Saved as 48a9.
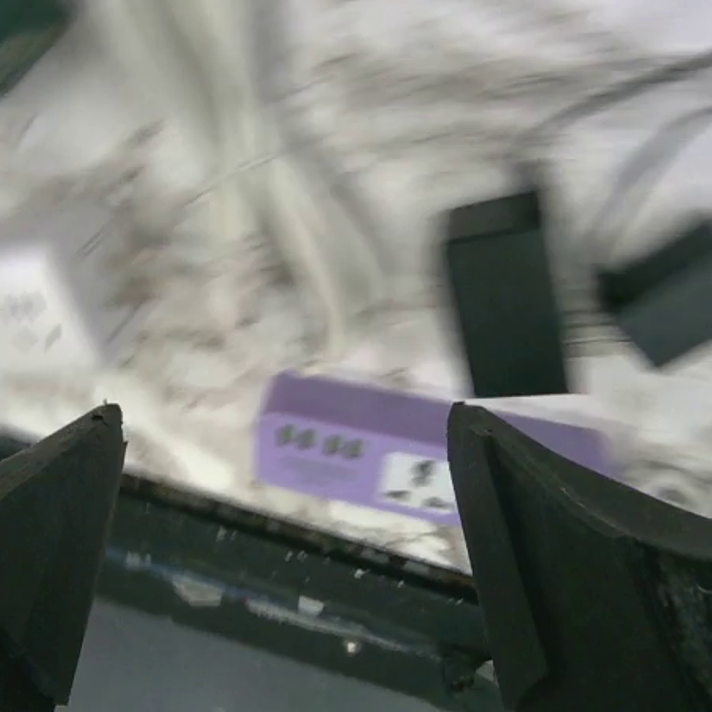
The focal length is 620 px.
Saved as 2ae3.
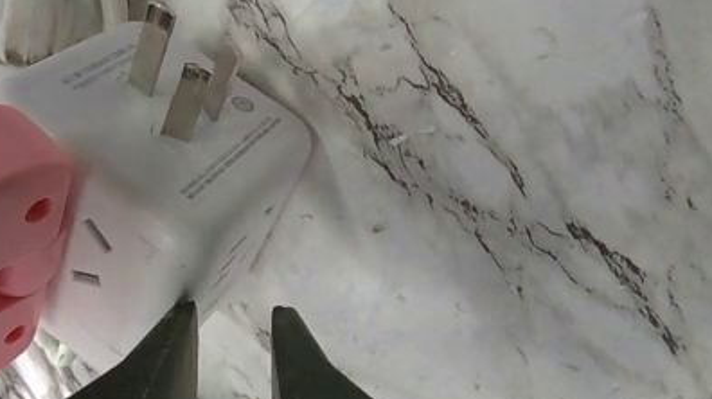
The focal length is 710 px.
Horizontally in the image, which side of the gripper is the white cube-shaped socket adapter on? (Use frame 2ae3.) left
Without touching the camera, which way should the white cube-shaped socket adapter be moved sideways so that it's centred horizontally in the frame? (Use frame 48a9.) right
